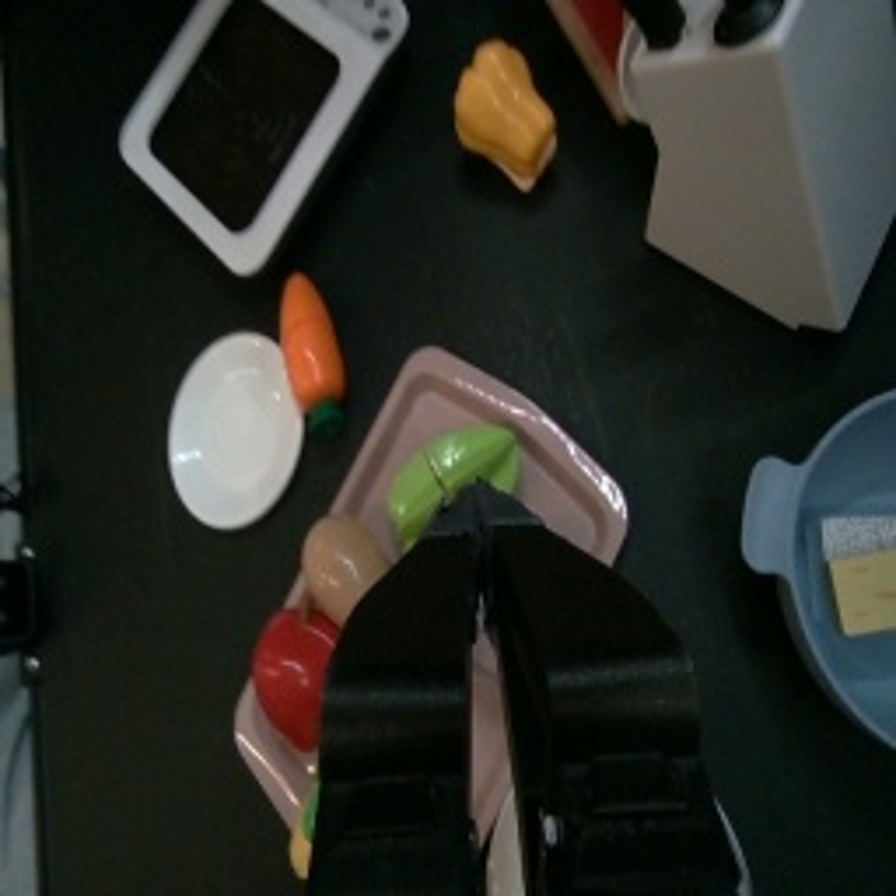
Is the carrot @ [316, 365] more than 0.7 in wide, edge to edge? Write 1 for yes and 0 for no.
1

